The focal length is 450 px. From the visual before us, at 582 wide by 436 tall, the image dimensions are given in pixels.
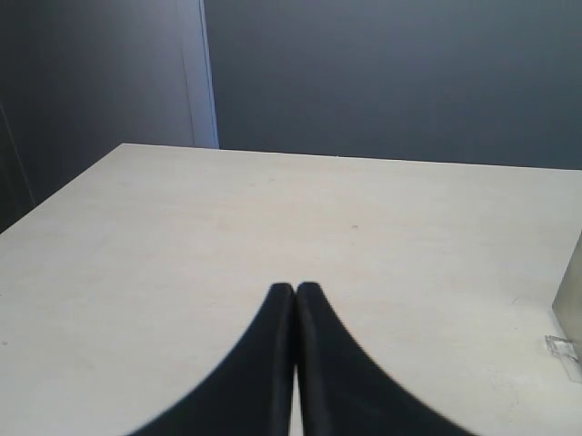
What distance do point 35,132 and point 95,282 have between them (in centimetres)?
92.3

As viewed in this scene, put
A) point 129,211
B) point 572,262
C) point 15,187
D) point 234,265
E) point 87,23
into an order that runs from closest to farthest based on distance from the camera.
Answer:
1. point 572,262
2. point 234,265
3. point 129,211
4. point 87,23
5. point 15,187

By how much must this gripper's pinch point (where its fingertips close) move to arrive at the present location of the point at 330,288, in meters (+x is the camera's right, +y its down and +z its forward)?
(0.039, 0.058, 0.323)

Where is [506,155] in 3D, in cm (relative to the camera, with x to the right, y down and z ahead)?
(48.3, -9.3, 100.1)

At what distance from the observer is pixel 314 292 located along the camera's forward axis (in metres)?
0.114

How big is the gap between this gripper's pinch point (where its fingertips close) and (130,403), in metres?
0.268

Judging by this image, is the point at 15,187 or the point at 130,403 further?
the point at 15,187

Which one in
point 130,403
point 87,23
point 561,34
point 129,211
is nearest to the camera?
point 130,403

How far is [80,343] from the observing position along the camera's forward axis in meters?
0.381

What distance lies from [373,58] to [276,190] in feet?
1.515

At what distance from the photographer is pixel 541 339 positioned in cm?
38.2

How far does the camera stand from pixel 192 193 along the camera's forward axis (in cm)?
62.7

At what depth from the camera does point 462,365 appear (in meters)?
0.357

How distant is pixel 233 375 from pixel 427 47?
947 mm

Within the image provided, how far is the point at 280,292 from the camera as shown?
11.0 cm

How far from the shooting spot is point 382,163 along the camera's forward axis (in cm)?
70.2

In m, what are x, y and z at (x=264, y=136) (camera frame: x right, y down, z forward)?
(-0.060, -0.147, 1.073)

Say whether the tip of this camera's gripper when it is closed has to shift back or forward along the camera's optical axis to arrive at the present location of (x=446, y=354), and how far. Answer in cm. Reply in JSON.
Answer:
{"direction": "forward", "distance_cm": 24.7}

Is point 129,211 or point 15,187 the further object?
point 15,187

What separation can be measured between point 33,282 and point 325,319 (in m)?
0.450

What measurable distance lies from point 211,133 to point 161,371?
79.9 centimetres

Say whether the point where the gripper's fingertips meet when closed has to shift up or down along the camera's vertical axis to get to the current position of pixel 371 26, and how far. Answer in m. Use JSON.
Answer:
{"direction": "up", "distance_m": 0.377}

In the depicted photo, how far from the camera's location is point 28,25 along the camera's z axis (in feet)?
3.493

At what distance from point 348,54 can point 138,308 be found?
0.712 metres

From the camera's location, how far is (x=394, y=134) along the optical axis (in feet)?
3.353

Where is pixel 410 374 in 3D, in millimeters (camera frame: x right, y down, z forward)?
(94, 137, 349)

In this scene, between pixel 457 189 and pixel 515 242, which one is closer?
pixel 515 242
